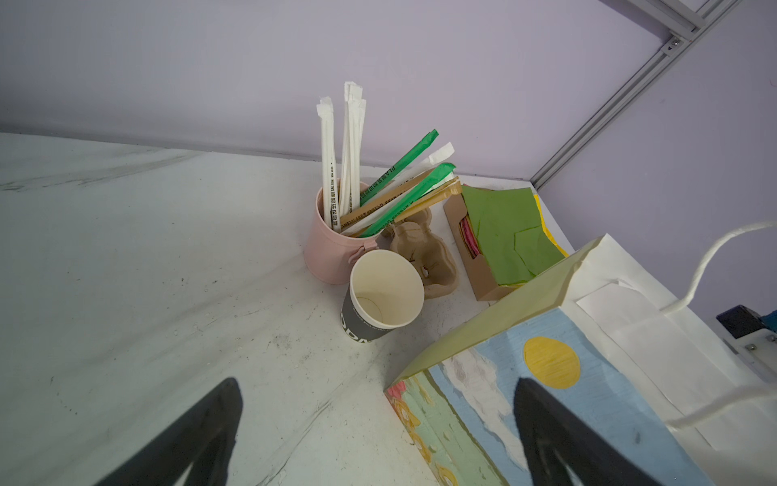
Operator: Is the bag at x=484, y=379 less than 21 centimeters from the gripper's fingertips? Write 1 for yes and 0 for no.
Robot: 1
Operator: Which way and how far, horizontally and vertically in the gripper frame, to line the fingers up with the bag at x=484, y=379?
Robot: right 7.8 centimeters, down 9.0 centimeters
